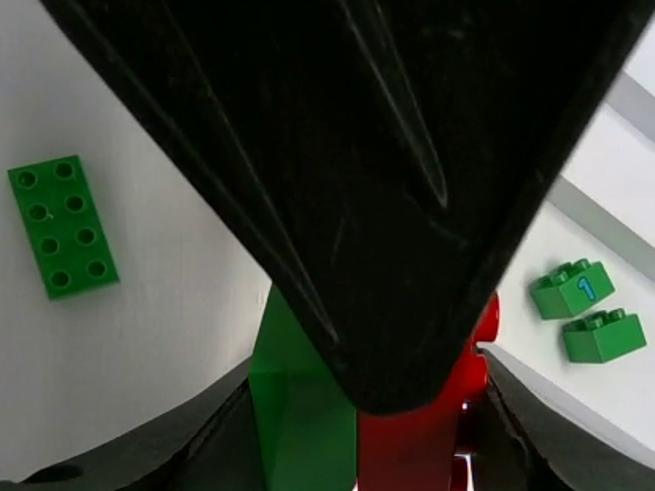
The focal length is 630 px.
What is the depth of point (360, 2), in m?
0.06
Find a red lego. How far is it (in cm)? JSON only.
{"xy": [409, 467], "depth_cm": 12.1}
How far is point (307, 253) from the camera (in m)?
0.08
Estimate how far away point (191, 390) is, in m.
0.31
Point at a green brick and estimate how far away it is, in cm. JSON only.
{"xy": [67, 237], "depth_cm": 28.8}
